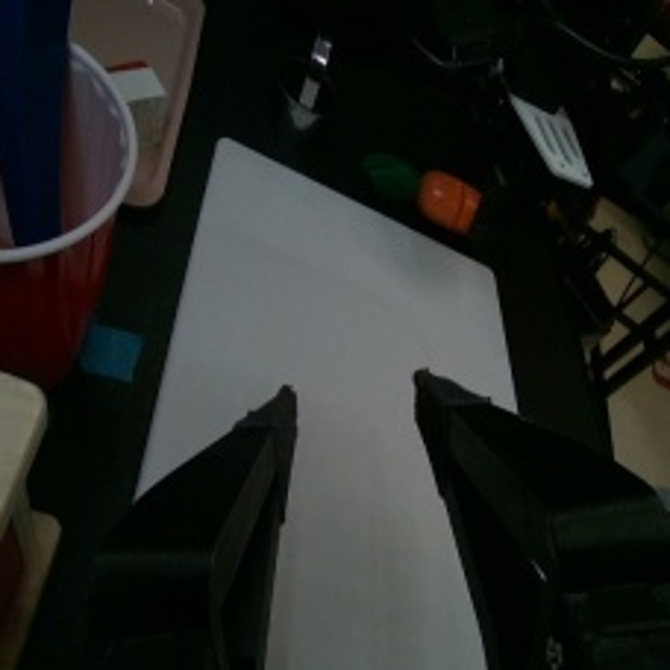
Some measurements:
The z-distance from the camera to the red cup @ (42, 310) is 7 in.
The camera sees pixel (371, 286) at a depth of 14 in.
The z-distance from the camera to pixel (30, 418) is 5 in.
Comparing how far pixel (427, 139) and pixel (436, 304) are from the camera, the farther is pixel (427, 139).
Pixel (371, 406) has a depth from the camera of 13 in.
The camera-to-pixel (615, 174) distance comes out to 26 in.
